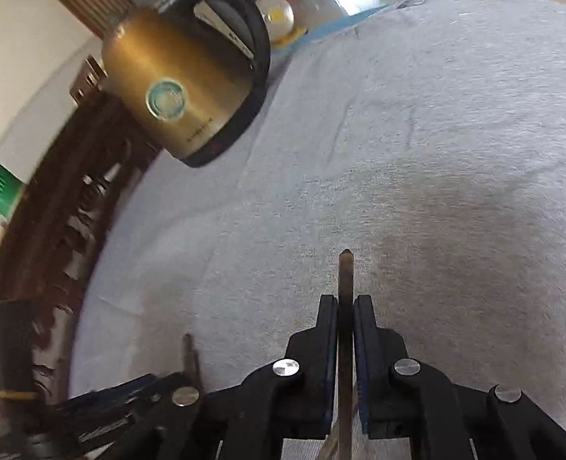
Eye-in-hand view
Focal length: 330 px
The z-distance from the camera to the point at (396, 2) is 34 cm.
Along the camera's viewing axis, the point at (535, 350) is 11 cm out.
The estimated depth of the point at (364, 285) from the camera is 19 cm.
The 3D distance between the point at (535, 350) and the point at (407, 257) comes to 9 cm.
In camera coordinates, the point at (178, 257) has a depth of 35 cm.
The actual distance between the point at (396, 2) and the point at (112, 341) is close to 59 cm.
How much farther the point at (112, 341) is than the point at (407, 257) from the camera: 20 cm.
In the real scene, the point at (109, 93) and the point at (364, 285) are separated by 83 cm, point to point.
